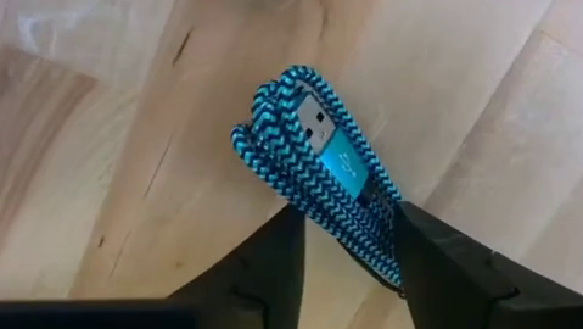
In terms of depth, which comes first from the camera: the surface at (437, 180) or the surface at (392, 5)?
the surface at (392, 5)
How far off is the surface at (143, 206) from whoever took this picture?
11.3 cm
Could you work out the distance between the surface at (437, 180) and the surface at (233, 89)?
6.7 cm
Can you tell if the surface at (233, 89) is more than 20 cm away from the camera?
no
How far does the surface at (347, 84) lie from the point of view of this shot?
10.5 cm
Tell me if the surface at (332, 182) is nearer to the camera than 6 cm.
no
